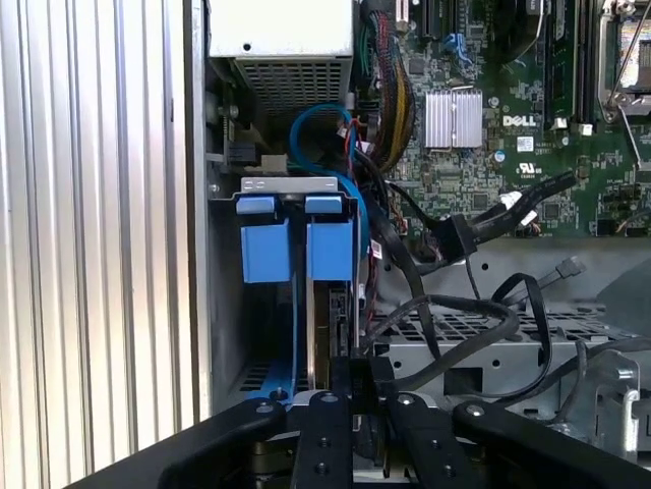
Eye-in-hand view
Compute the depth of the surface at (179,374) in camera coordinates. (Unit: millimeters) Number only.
352
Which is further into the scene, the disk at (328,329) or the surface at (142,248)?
surface at (142,248)
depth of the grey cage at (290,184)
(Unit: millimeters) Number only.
184
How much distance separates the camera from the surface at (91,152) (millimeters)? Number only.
341
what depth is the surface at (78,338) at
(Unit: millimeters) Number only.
348
